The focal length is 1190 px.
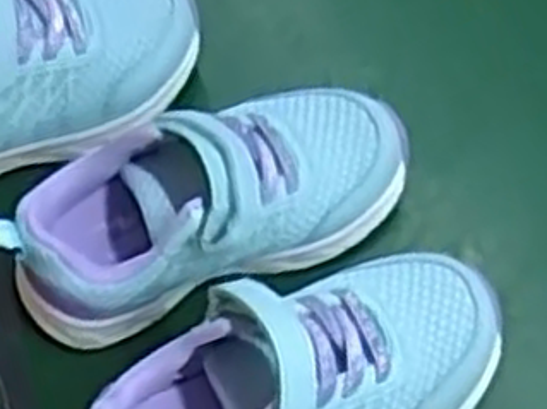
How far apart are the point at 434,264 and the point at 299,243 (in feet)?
0.182

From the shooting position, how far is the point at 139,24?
50.1cm

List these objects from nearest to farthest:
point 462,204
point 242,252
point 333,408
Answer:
1. point 333,408
2. point 242,252
3. point 462,204

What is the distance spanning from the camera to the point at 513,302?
19.19 inches

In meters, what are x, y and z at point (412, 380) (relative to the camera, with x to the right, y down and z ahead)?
(0.050, 0.063, 0.431)

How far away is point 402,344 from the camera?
0.434 meters

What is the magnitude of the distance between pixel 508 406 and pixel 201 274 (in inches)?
5.12

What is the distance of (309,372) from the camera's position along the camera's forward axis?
409 mm

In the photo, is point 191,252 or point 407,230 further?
point 407,230

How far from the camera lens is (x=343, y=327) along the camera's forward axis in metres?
0.431

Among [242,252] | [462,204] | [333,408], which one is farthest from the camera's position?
[462,204]

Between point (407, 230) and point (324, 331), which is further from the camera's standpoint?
point (407, 230)

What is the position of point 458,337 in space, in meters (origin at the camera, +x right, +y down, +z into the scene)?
(0.067, 0.049, 0.441)

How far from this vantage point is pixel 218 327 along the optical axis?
41.8cm

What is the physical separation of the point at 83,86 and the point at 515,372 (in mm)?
208

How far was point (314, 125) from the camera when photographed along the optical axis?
0.480 m

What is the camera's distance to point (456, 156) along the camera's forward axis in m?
0.514

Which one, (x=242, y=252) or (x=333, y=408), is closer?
(x=333, y=408)

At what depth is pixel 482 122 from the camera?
1.707 feet

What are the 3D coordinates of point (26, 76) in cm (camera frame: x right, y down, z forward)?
(-9.9, -5.2, 47.5)

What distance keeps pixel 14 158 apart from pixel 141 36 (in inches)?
2.93

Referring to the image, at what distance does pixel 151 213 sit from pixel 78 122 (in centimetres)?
7.0
